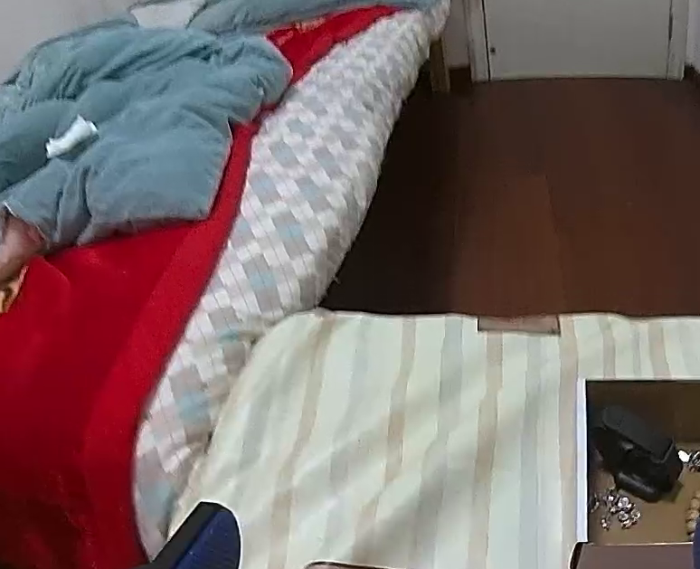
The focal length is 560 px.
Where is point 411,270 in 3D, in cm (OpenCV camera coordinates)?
(14.5, -3.4, 129.8)

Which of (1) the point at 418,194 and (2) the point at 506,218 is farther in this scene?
(1) the point at 418,194

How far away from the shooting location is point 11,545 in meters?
0.53

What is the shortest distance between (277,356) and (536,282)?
2.704 ft

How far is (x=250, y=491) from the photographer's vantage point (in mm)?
403

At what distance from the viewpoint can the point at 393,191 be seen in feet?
5.28

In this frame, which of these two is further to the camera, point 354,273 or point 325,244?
point 354,273

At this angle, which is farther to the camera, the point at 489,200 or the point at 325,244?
the point at 489,200

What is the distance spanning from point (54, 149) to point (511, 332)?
74.3 centimetres

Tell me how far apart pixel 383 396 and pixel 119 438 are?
0.745 feet

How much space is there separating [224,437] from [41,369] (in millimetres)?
222

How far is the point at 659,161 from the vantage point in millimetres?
1480

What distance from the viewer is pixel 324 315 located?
53.3cm

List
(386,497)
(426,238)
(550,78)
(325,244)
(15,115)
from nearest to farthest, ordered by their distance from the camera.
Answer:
(386,497), (325,244), (15,115), (426,238), (550,78)

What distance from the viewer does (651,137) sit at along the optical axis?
160.9 cm

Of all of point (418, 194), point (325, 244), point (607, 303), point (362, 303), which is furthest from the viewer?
point (418, 194)

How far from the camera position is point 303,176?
758 millimetres

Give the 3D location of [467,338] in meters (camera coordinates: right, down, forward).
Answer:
(0.101, 0.047, 0.472)

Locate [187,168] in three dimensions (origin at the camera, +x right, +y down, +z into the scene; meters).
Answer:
(-0.215, -0.151, 0.693)

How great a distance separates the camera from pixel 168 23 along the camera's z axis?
6.337 feet

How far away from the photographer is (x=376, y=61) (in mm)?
1163

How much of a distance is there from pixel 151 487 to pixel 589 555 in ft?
1.11

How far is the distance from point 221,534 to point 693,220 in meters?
1.47
